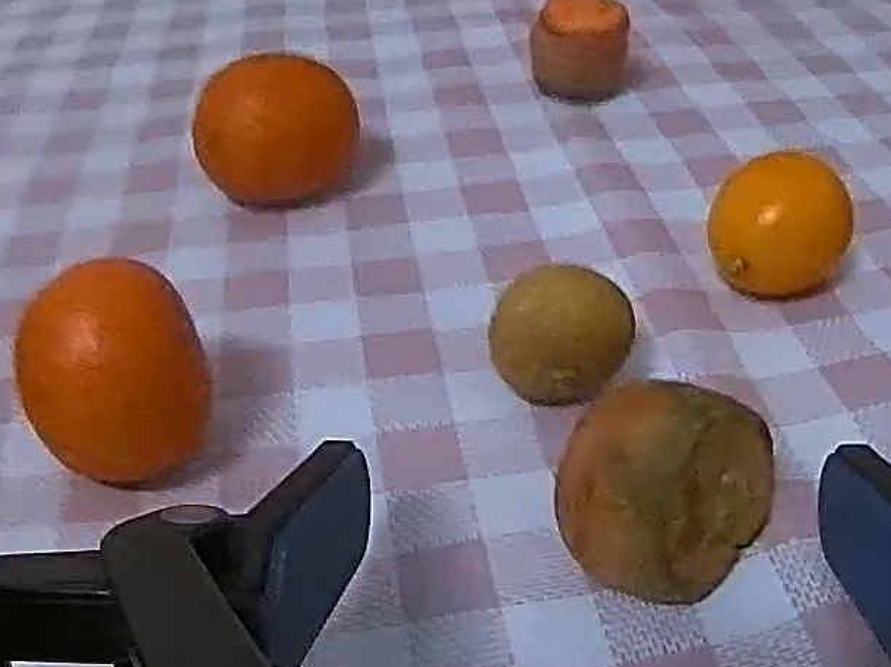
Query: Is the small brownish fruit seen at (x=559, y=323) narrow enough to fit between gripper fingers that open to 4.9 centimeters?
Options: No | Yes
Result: Yes
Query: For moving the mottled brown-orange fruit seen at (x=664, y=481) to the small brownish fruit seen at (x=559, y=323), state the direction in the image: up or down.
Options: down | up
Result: up
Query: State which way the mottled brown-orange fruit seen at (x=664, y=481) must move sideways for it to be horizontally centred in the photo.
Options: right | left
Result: left
